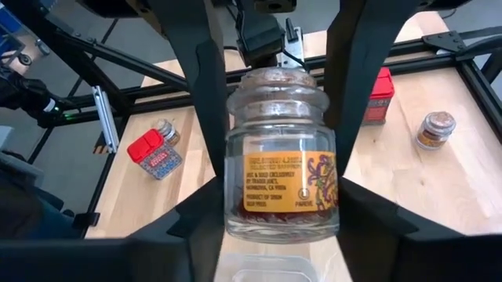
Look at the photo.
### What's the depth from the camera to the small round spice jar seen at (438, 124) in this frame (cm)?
Looks like 37 cm.

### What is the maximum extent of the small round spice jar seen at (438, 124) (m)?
Roughly 0.07 m.

